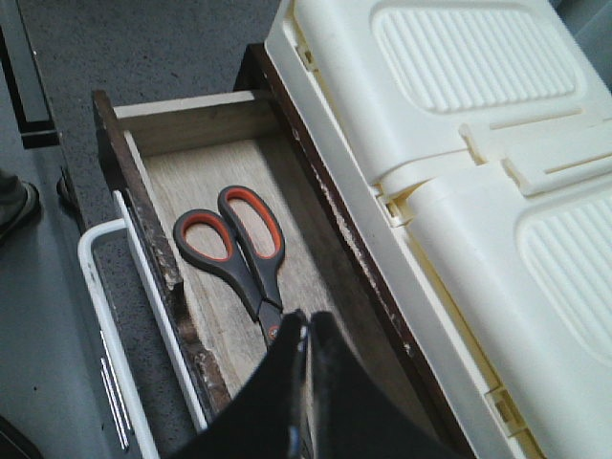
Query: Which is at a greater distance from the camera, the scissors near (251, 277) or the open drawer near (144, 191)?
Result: The scissors
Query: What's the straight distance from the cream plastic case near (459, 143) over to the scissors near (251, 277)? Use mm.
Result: About 161 mm
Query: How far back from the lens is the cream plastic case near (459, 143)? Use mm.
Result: About 274 mm
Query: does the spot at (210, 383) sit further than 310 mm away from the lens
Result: No
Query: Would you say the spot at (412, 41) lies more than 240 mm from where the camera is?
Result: Yes
